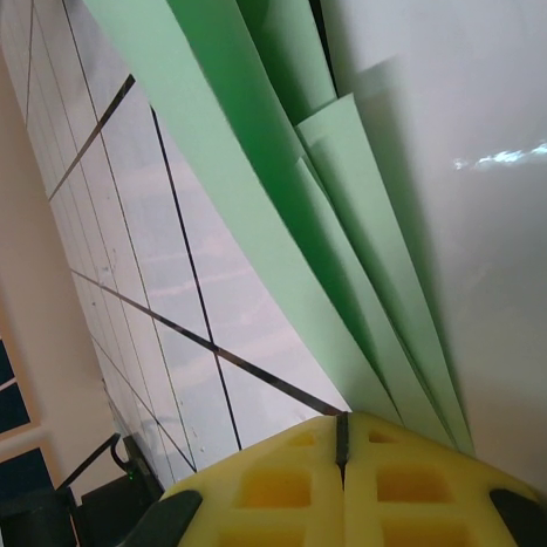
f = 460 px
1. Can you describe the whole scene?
A yellow gripper points at several overlapping pale green strips that look like paper or card. A glossy pale surface is on the right, and a white surface with dark lines running across it is on the left. At the far left there is a beige area with dark panels, and some black equipment is in the lower left corner.
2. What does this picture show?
It shows yellow gripper fingers close to some light green strips, with a white surface crossed by dark lines beside them.
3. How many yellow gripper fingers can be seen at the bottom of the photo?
There are two yellow gripper fingers.
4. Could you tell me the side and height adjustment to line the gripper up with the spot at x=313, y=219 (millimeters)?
left by 6 millimetres, then up by 45 millimetres
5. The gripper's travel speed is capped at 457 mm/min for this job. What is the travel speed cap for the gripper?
457 mm/min
